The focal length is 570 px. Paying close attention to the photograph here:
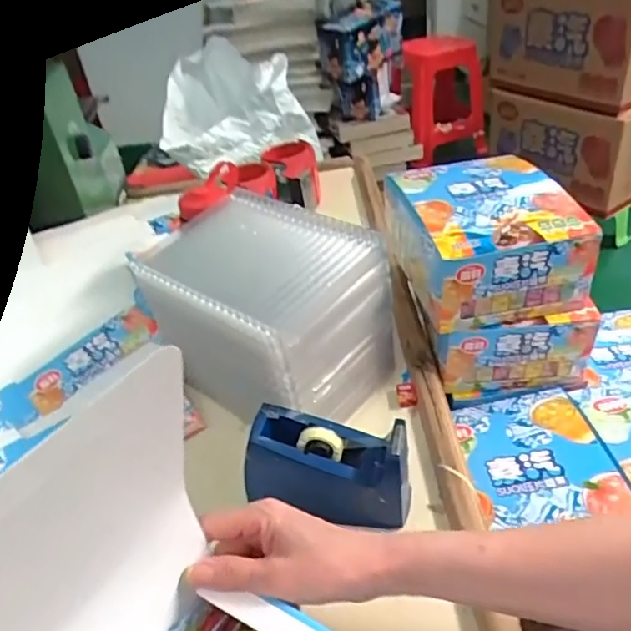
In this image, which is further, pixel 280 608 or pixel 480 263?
pixel 480 263

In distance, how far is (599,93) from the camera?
1.378m

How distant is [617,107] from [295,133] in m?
0.760

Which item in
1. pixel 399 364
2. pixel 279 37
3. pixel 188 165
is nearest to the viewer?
pixel 399 364

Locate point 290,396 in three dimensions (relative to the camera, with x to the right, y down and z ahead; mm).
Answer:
(-20, 67, 474)

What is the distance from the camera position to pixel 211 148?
1244 mm

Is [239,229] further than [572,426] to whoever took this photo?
Yes

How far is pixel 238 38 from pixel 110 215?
151.8 centimetres

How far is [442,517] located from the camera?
1.567ft

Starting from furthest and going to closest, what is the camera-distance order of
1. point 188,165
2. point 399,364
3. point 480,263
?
1. point 188,165
2. point 399,364
3. point 480,263

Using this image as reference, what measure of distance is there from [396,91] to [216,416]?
78.26 inches

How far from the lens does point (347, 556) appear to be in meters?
0.352

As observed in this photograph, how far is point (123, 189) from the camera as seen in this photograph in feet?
3.212

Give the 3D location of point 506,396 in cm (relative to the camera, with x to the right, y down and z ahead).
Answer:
(20.2, 8.6, 60.7)

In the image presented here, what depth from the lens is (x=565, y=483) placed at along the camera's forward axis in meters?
0.504

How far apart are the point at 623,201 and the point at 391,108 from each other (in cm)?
100.4

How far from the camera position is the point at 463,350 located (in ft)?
1.882

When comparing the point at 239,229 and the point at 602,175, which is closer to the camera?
the point at 239,229

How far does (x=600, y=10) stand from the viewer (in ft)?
4.021

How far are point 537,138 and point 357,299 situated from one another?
1.220 metres

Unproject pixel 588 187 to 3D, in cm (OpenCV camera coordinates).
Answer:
(72.6, -34.0, 151.8)

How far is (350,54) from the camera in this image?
6.344ft

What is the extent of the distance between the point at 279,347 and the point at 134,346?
256 millimetres
